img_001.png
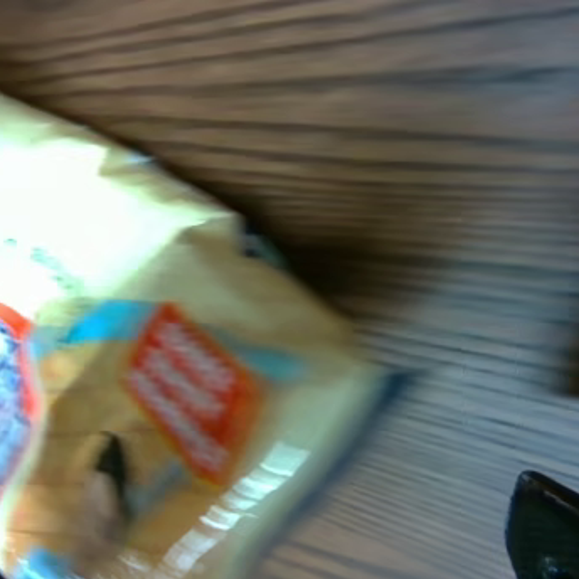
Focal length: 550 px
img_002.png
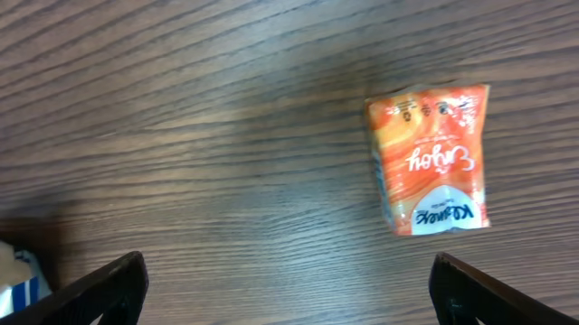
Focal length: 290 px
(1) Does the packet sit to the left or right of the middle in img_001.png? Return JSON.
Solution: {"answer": "left"}
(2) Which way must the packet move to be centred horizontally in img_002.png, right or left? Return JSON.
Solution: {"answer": "left"}
